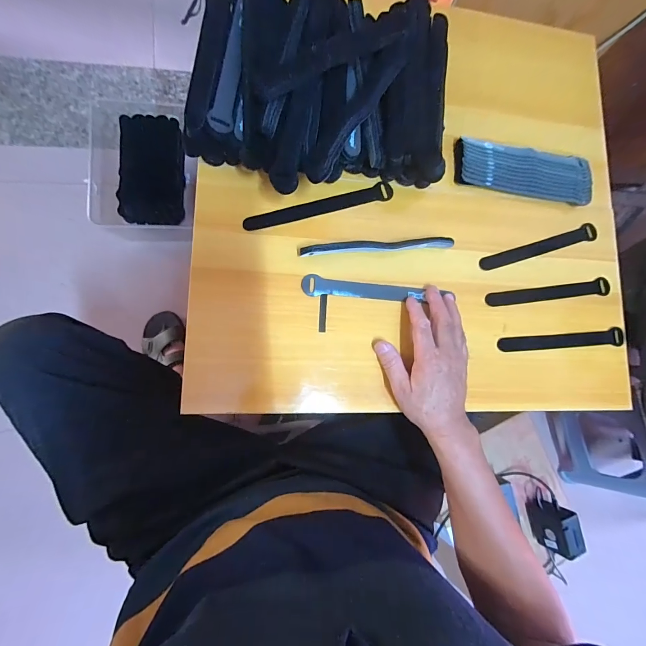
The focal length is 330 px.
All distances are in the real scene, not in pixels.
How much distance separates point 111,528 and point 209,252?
1.096 feet

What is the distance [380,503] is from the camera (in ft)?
1.48

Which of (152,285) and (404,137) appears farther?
(152,285)

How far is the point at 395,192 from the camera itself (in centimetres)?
44.5

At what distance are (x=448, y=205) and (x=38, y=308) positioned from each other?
3.076ft

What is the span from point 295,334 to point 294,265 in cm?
8.6

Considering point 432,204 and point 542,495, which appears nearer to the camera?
point 432,204

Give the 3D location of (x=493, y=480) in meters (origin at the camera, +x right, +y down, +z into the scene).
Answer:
(0.185, 0.171, 0.361)

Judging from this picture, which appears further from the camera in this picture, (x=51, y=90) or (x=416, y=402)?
(x=51, y=90)

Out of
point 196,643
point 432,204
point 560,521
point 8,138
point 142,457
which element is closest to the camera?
point 196,643

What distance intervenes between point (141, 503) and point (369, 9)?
0.65 meters

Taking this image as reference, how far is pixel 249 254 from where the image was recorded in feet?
1.28

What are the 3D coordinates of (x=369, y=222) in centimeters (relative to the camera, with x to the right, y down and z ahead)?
(6.1, -13.2, 43.7)

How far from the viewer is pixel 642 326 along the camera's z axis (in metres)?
0.66

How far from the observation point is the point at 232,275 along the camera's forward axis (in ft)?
1.24

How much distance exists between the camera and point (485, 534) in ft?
1.12

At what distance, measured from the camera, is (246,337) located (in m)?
0.38

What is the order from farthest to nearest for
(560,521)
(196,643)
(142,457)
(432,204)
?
(560,521), (432,204), (142,457), (196,643)

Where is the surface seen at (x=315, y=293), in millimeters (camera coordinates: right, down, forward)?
(-9, -37, 410)

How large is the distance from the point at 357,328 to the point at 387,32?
357mm

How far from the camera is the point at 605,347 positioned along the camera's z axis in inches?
18.40

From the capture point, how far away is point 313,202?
427 millimetres

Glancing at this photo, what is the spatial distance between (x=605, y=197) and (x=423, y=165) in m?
0.32
